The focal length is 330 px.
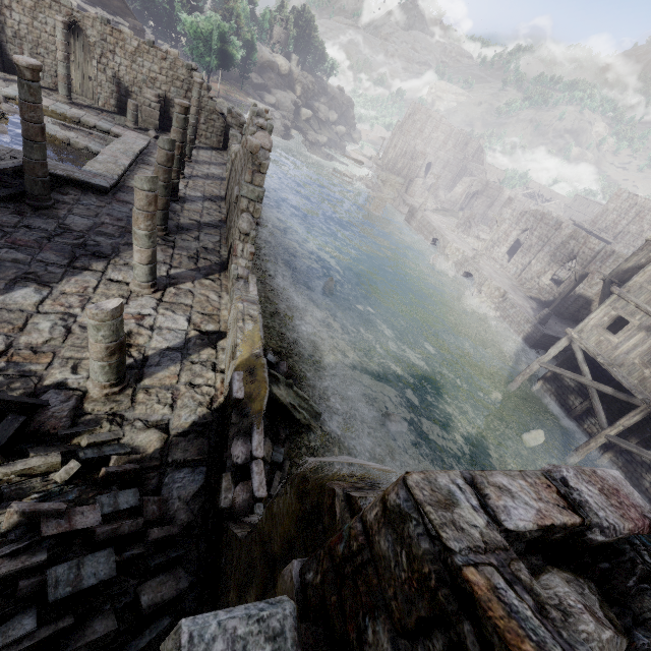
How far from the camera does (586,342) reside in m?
16.8

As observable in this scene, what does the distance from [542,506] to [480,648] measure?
2.14 ft

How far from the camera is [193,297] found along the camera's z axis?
10.1 metres

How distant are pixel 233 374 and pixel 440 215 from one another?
51.0 m

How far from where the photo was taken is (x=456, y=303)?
2773 cm

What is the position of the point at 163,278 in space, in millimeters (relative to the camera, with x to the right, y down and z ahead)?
(-5132, -1496, 10297)

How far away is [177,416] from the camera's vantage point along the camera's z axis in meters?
6.96

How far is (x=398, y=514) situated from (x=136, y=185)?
9.00 metres

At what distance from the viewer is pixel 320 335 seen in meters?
16.5

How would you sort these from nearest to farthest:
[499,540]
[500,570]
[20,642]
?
[500,570]
[499,540]
[20,642]

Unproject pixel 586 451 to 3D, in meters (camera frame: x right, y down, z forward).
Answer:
(12.72, 6.13, 15.88)

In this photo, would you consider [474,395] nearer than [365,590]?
No

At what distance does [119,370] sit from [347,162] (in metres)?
65.0

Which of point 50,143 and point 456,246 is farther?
point 456,246

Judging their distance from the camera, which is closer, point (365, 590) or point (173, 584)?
point (365, 590)

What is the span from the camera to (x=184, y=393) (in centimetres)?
746

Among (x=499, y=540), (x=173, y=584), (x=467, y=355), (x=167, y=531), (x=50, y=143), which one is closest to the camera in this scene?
(x=499, y=540)

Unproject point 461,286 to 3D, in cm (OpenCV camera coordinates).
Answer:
(1306, -377, 3131)

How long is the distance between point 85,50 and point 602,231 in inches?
2374

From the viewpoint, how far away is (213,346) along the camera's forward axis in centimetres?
887

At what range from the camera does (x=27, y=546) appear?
4137 mm

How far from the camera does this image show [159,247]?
37.6 ft

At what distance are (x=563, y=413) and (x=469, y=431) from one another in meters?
8.00
